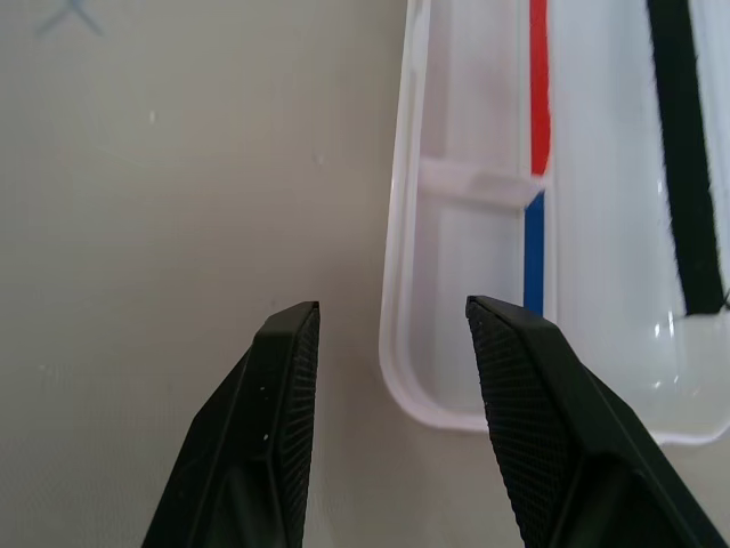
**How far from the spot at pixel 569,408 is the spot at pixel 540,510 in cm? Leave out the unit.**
1.9

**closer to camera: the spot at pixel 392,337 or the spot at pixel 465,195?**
spot at pixel 392,337

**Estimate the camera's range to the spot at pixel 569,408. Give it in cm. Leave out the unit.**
6.0

